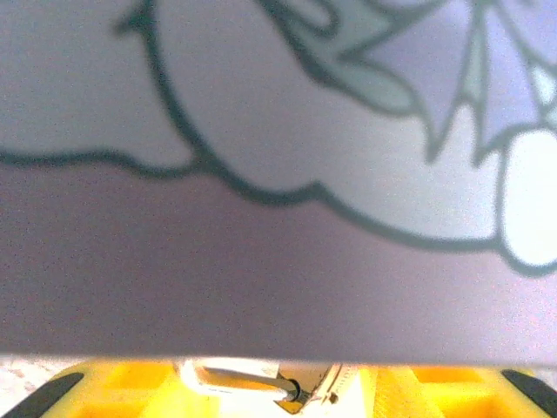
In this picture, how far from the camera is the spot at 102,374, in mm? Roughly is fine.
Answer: Looks like 64 millimeters.
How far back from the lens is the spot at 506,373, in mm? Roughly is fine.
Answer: About 62 millimeters from the camera.
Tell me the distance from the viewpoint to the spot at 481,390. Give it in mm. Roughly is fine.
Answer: About 57 millimeters.
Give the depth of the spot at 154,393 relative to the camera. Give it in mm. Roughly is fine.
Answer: About 58 millimeters.
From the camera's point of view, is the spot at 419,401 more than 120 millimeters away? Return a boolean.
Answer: false
